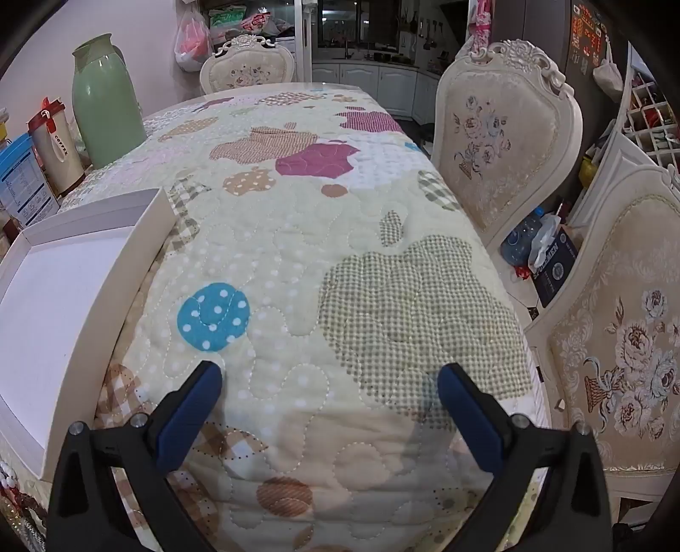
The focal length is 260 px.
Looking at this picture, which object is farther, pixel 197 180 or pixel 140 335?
pixel 197 180

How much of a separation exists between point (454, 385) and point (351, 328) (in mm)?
56

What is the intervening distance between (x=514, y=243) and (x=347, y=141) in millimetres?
1346

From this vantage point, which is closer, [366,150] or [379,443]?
[379,443]

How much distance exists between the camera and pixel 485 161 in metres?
0.468

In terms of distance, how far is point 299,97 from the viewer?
424 mm

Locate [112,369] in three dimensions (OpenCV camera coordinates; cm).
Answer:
(-12.4, 4.5, 10.6)

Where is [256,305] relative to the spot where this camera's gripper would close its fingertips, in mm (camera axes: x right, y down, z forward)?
(-39, -29, 4)

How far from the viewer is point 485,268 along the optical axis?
145mm

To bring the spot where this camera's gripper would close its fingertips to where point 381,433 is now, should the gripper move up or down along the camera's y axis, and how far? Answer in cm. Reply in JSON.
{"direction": "down", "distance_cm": 2.3}

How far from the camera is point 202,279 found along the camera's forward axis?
0.144m

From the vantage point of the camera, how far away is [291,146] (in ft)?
0.829

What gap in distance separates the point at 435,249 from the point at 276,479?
0.504 ft

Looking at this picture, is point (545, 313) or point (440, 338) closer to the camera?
point (440, 338)

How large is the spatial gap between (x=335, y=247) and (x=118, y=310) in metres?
0.139

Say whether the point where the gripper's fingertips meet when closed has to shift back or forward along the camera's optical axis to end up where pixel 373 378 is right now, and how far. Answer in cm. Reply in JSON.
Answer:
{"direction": "back", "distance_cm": 1.9}

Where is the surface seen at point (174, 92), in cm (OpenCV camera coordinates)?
(-79.6, -102.7, 87.4)

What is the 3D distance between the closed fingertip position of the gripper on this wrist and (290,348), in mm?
23

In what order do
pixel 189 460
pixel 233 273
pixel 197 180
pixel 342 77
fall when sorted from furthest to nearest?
pixel 342 77 → pixel 197 180 → pixel 233 273 → pixel 189 460

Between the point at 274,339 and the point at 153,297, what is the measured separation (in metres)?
0.086

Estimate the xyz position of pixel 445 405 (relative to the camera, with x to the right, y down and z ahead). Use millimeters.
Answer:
(50, 49, 94)

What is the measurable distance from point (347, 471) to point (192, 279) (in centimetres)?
13.4

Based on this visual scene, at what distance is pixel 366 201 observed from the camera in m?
0.187

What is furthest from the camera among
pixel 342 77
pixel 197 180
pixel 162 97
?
pixel 342 77

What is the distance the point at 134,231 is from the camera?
4.94 inches

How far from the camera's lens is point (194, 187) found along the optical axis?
21.0 cm

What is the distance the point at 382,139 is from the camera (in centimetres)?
26.6
